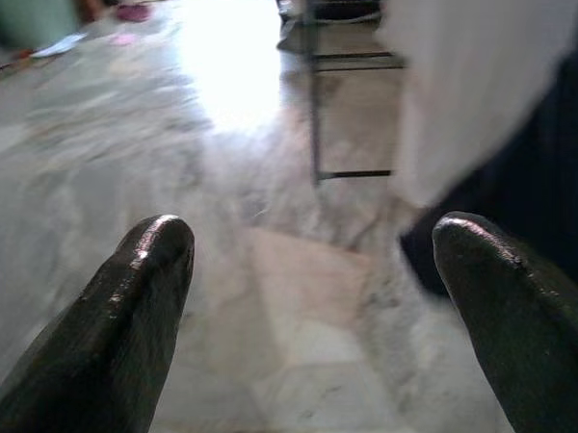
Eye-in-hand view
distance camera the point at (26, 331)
86.6 centimeters
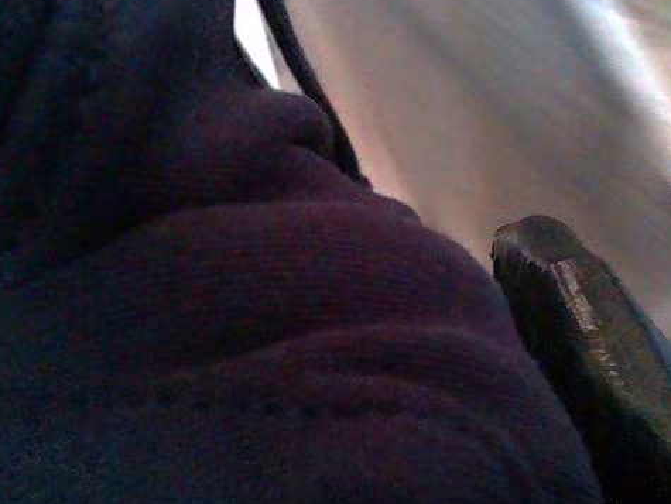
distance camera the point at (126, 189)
6.3 centimeters
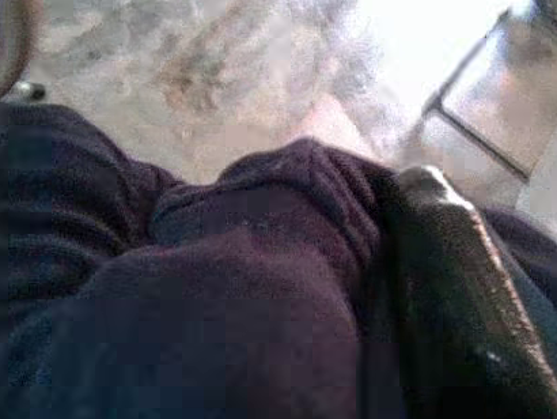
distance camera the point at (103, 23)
118.3 centimeters
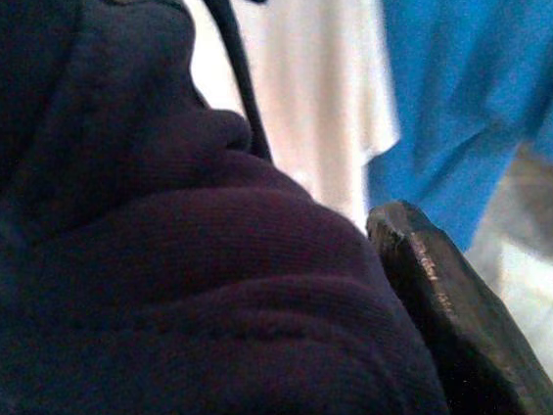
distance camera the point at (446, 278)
6.5 centimeters
